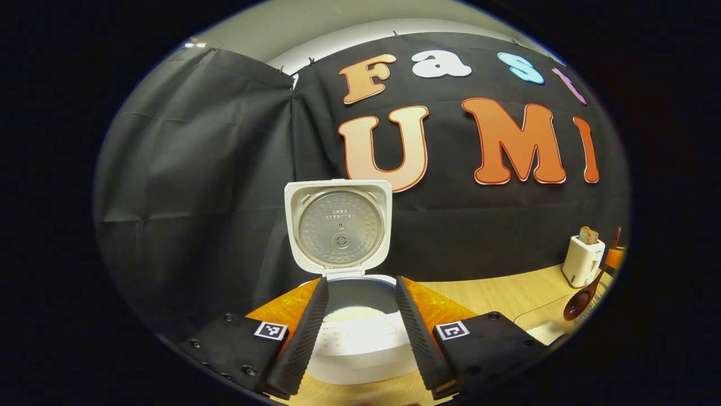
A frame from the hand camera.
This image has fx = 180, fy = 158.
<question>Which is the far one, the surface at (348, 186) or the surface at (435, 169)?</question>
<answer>The surface at (435, 169).</answer>
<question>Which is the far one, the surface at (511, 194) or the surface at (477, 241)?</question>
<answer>The surface at (477, 241).</answer>
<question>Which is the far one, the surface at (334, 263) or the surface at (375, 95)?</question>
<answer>The surface at (375, 95).</answer>
